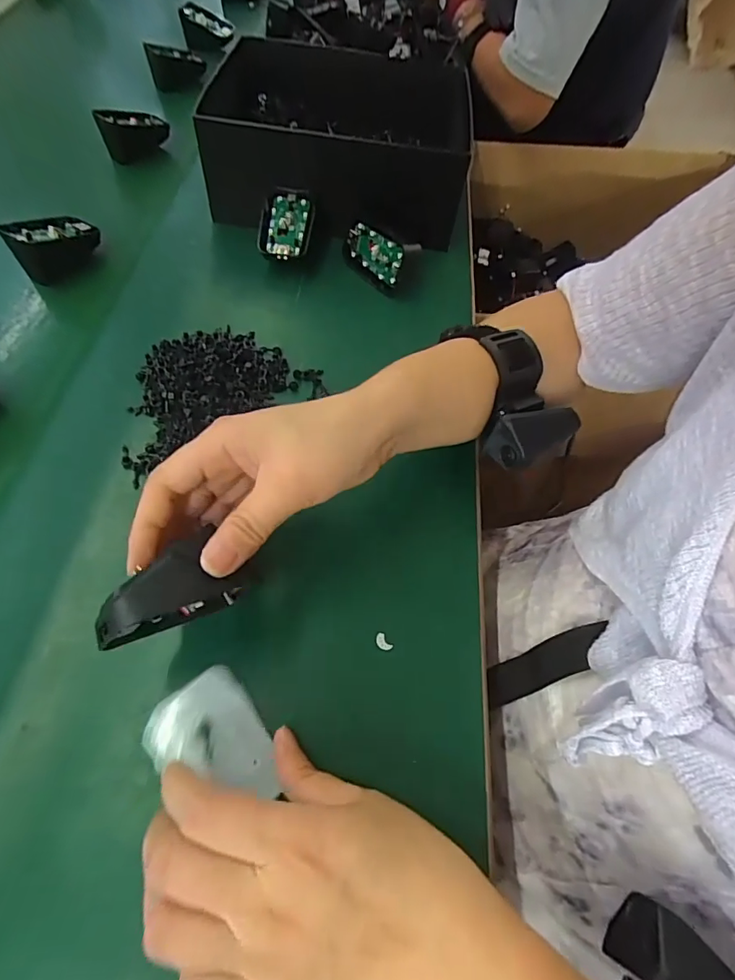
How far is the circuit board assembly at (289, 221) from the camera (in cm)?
42.8
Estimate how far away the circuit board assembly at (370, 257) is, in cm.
43.0
